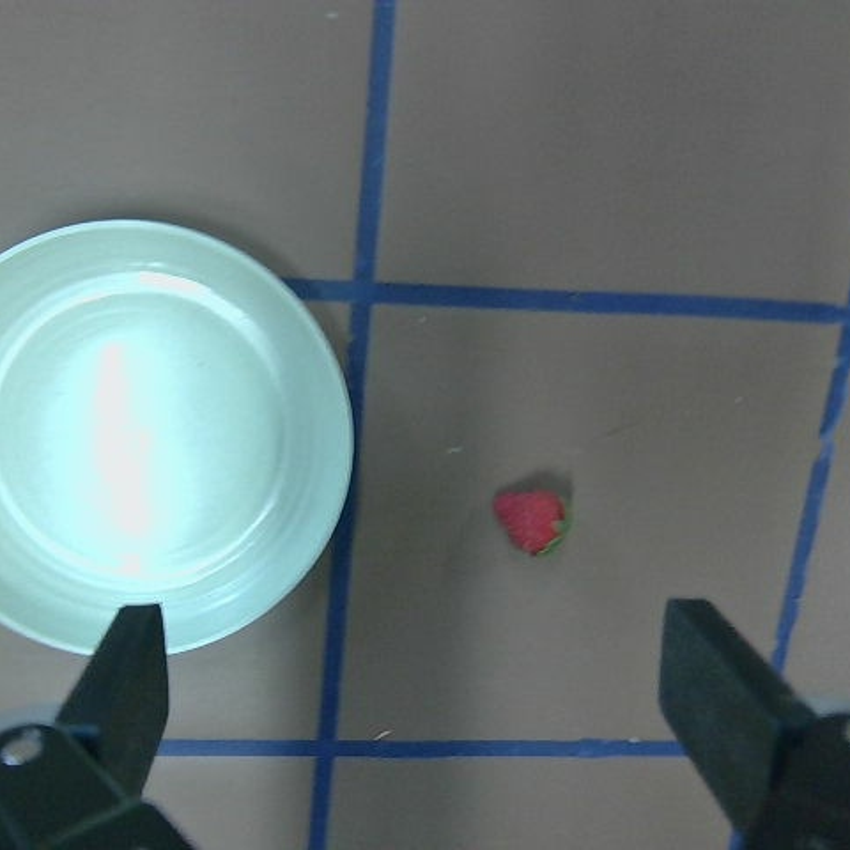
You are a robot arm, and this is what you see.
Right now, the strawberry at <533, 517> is 24.4 cm from the gripper tips.
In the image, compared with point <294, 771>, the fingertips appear higher.
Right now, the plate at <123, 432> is 25.6 cm from the gripper tips.
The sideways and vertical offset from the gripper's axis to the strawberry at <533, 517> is 6.9 cm right and 5.4 cm down.
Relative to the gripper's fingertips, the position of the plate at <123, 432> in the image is higher.
